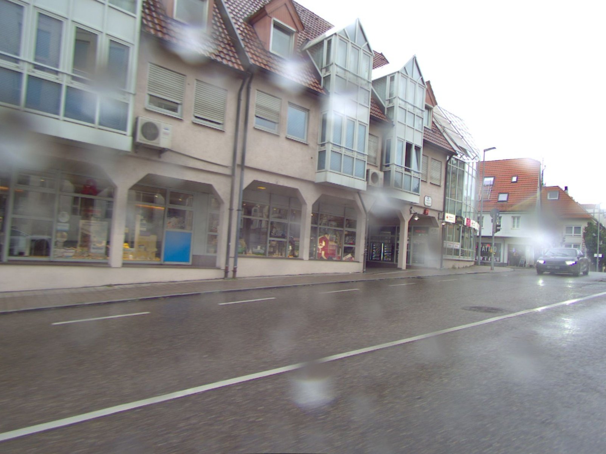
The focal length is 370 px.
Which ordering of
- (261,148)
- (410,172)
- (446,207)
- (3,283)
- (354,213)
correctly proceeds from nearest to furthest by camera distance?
(3,283)
(261,148)
(410,172)
(354,213)
(446,207)

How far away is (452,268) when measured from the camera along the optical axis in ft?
62.2

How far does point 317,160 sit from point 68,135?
8482mm

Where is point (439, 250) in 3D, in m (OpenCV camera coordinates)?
(7.41, 1.21, 20.61)

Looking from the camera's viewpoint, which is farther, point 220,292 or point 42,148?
point 220,292

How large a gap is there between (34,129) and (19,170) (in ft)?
17.8

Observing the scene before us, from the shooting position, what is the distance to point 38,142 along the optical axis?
8530 millimetres

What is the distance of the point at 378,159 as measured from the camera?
667 inches

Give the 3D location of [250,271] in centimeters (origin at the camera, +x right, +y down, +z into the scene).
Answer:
(-179, 147, 1259)

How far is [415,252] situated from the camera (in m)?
22.4

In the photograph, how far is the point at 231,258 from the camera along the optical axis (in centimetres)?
1208

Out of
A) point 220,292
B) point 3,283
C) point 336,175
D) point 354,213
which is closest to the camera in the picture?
point 3,283

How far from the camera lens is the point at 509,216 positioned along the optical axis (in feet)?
136

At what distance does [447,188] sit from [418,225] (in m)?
4.38

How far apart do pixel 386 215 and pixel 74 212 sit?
1664 cm

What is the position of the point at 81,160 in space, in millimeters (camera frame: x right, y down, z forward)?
(-5657, -1629, 9282)

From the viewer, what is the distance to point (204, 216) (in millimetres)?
13827

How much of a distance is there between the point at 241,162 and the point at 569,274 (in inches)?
593

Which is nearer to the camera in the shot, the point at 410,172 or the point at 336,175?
the point at 336,175

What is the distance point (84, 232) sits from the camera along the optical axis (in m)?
11.5

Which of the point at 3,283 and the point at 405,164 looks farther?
the point at 405,164

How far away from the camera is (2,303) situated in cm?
805

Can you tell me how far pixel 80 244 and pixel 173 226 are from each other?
293cm
